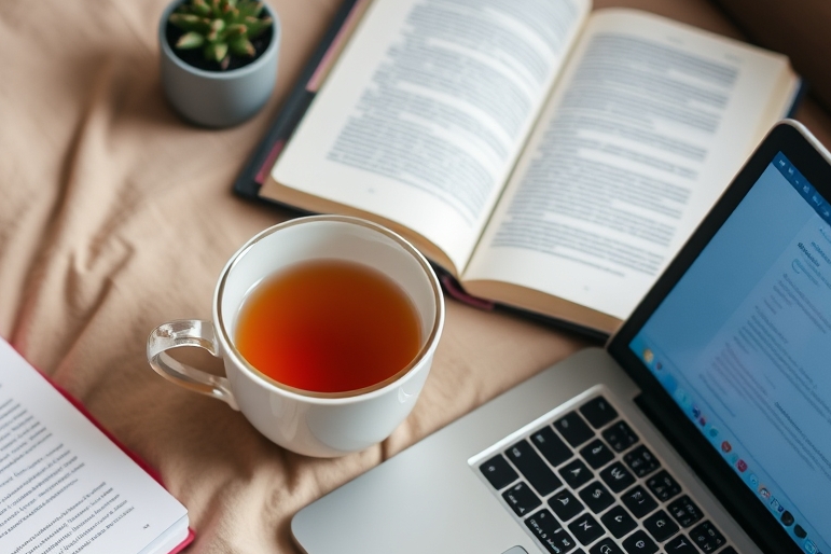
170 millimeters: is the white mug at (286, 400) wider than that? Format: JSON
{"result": false}
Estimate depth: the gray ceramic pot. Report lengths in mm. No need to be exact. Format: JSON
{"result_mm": 819}
